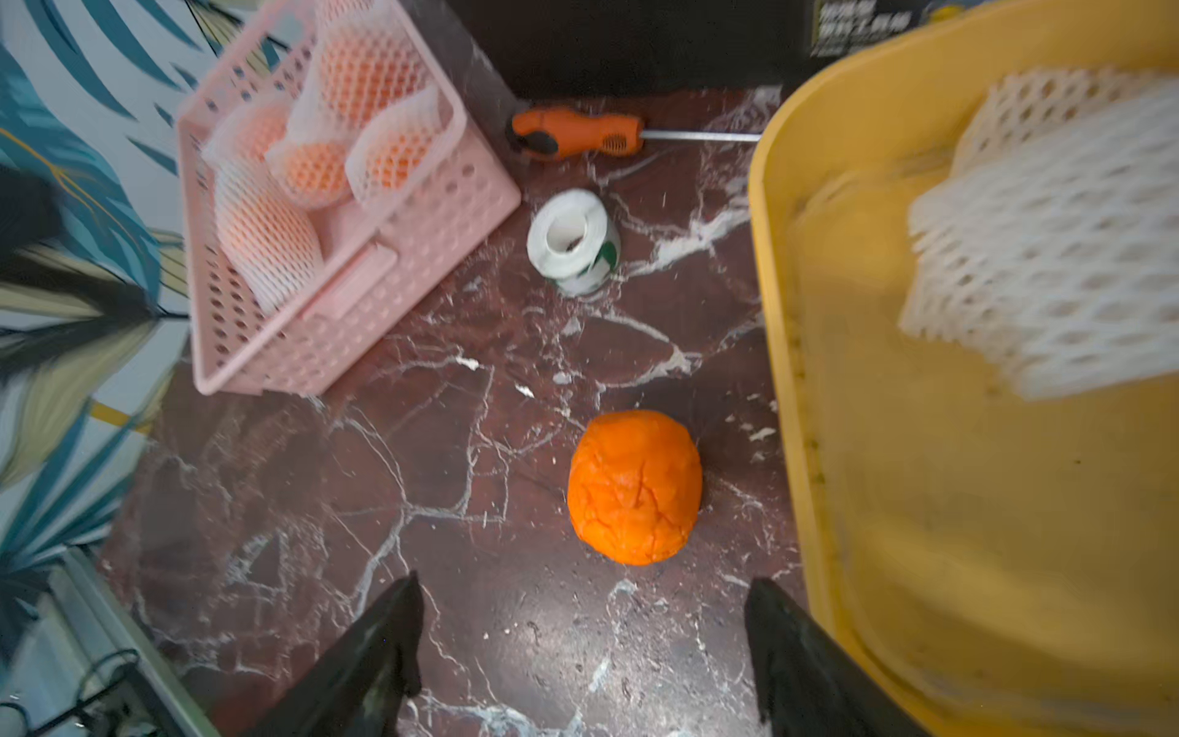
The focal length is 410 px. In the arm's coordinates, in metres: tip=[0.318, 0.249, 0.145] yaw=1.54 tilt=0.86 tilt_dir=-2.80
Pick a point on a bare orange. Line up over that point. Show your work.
Bare orange: pixel (635, 485)
Spot straight below the gripper: (666, 559)
Gap right in the picture ≈ -0.007 m
Gap up in the picture ≈ 0.028 m
Picture right, in the arm's axes = (cos(yaw), sin(yaw)) = (cos(1.54), sin(1.54)) = (0.031, 1.000)
Picture up, in the arm's axes = (-sin(yaw), cos(yaw)) = (-1.000, 0.031)
Move = gap right * picture right + gap up * picture up = -0.007 * (0.031, 1.000) + 0.028 * (-1.000, 0.031) = (-0.028, -0.006) m
New position = tip + move = (0.318, 0.249) + (-0.028, -0.006) = (0.290, 0.243) m
Length of the move = sqrt((-0.028)^2 + (-0.006)^2) = 0.029 m
Lined up before the move (within 0.02 m)? 0.029 >= 0.02, so no
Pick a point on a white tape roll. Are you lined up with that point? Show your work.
White tape roll: pixel (571, 240)
Spot straight below the gripper: (666, 559)
Gap right in the picture ≈ -0.051 m
Gap up in the picture ≈ 0.166 m
Picture right, in the arm's axes = (cos(yaw), sin(yaw)) = (cos(1.54), sin(1.54)) = (0.031, 1.000)
Picture up, in the arm's axes = (-sin(yaw), cos(yaw)) = (-1.000, 0.031)
Move = gap right * picture right + gap up * picture up = -0.051 * (0.031, 1.000) + 0.166 * (-1.000, 0.031) = (-0.168, -0.046) m
New position = tip + move = (0.318, 0.249) + (-0.168, -0.046) = (0.150, 0.203) m
Length of the move = sqrt((-0.168)^2 + (-0.046)^2) = 0.174 m
Lined up (within 0.02 m)? 0.174 >= 0.02, so no
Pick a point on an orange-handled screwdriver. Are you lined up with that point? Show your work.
Orange-handled screwdriver: pixel (578, 134)
Spot straight below the gripper: (666, 559)
Gap right in the picture ≈ -0.047 m
Gap up in the picture ≈ 0.240 m
Picture right, in the arm's axes = (cos(yaw), sin(yaw)) = (cos(1.54), sin(1.54)) = (0.031, 1.000)
Picture up, in the arm's axes = (-sin(yaw), cos(yaw)) = (-1.000, 0.031)
Move = gap right * picture right + gap up * picture up = -0.047 * (0.031, 1.000) + 0.240 * (-1.000, 0.031) = (-0.241, -0.040) m
New position = tip + move = (0.318, 0.249) + (-0.241, -0.040) = (0.077, 0.209) m
Length of the move = sqrt((-0.241)^2 + (-0.040)^2) = 0.244 m
Lined up (within 0.02 m)? 0.244 >= 0.02, so no
